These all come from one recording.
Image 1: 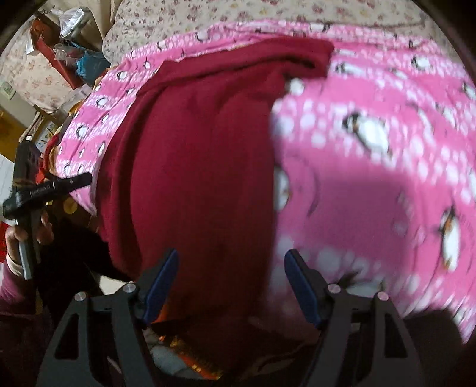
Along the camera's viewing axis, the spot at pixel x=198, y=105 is 0.199 m out.
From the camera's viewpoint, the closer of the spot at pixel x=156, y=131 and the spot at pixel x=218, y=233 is the spot at pixel x=218, y=233.
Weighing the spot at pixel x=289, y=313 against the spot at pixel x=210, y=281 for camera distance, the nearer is the spot at pixel x=289, y=313.
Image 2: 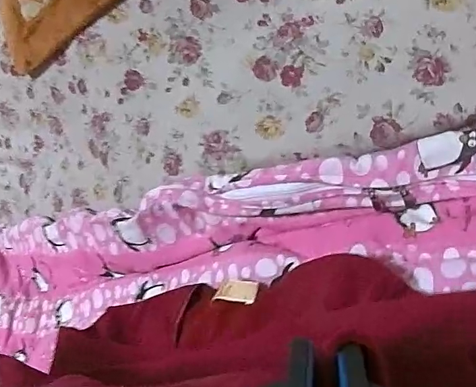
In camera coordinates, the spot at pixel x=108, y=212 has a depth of 0.449 m.
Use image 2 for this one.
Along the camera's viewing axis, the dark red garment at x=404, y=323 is 0.171 m out.
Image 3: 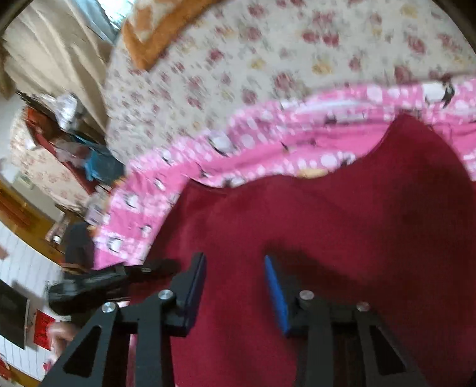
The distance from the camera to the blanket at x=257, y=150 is 0.277 m.
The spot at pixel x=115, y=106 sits 0.526 m from the camera.
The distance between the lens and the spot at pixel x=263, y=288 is 0.127 m.
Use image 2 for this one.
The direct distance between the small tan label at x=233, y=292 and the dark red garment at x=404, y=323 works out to 0.179 m.
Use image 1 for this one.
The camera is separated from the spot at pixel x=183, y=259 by 0.148 m.
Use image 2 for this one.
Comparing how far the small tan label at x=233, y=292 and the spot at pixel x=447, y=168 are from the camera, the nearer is the spot at pixel x=447, y=168.
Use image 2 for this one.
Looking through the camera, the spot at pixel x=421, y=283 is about 0.238 m away.
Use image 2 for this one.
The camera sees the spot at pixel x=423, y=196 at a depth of 0.276 m.
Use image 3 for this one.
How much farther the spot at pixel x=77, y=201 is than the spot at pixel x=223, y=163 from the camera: 0.879 m.
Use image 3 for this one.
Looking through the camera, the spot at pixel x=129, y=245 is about 0.454 m away.
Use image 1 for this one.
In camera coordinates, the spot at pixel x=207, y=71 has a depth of 0.240 m.
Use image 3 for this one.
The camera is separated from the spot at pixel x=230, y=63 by 0.265 m.
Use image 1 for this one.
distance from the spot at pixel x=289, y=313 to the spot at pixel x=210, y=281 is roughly 0.068 m
